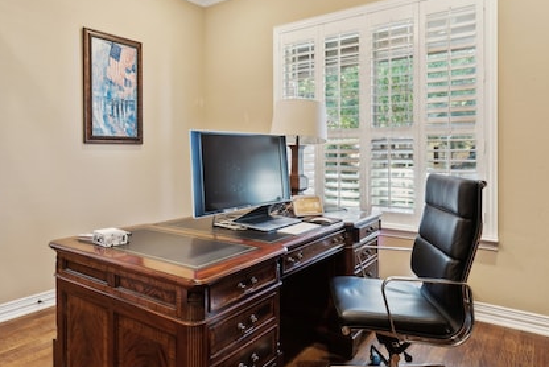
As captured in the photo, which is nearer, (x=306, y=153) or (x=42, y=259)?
(x=42, y=259)

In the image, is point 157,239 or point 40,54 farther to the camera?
point 40,54

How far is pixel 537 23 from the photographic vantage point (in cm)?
253

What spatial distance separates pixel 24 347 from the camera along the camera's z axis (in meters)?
2.45

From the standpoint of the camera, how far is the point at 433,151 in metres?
2.94

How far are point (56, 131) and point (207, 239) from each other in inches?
76.6

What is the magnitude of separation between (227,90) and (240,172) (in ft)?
7.21

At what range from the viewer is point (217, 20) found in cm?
414

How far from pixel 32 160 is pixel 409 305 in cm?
276

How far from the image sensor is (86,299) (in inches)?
65.2

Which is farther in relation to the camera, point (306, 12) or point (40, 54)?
point (306, 12)

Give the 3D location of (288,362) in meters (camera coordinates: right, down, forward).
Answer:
(0.08, 1.03, 2.36)

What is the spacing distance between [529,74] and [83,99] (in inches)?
130

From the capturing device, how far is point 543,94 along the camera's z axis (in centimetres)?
255

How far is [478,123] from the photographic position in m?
2.75

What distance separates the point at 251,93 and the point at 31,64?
6.38 ft

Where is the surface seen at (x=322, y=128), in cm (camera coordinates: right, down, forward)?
(33, -39, 272)

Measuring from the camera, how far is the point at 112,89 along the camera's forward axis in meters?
3.37

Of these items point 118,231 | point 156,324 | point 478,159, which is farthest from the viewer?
point 478,159

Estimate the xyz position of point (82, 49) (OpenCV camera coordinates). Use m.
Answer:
(-1.60, -1.12, 3.14)

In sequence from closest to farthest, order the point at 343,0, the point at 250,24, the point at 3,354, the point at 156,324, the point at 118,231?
1. the point at 156,324
2. the point at 118,231
3. the point at 3,354
4. the point at 343,0
5. the point at 250,24

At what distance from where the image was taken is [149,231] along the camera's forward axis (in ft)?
6.56

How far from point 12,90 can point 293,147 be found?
2086mm
